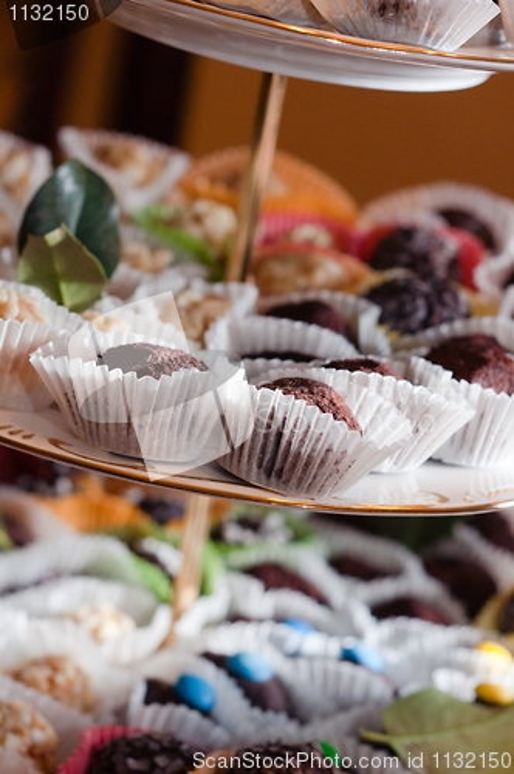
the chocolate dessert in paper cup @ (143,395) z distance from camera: 0.307 m
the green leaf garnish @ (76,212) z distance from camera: 0.372 m
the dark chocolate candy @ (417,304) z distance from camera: 0.412 m
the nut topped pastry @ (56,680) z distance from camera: 0.370 m
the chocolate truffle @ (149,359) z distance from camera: 0.311 m
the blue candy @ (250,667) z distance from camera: 0.383 m
